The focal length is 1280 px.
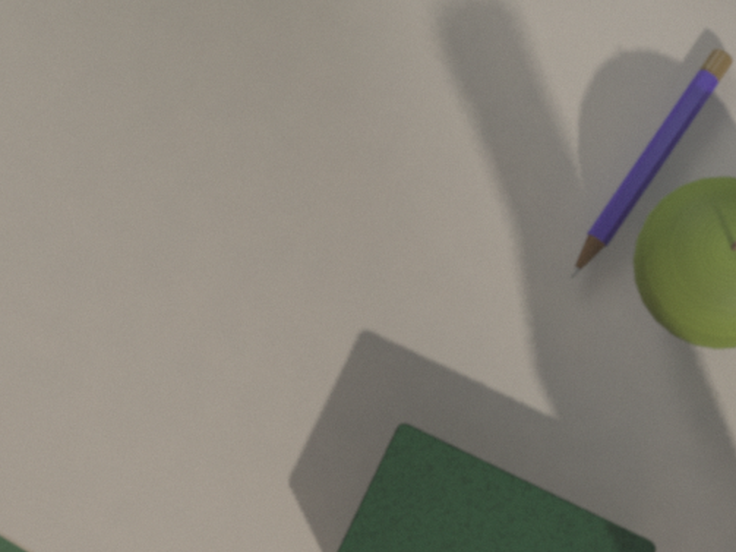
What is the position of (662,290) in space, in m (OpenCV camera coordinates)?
(0.116, 0.006, 0.500)

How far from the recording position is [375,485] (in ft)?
1.695

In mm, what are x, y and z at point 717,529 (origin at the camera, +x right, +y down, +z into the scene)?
(148, 107, 532)

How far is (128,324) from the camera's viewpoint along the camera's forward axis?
0.576 meters

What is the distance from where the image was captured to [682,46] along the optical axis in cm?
56.8

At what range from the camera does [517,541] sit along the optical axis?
1.661ft

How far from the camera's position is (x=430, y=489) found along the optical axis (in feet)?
1.685

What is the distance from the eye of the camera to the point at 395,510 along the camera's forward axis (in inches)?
20.23

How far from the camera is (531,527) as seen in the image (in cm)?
50.6

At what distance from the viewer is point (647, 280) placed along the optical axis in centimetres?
50.7

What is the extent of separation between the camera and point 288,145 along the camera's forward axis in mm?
582

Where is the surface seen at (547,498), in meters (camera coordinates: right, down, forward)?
(0.072, 0.089, 0.508)
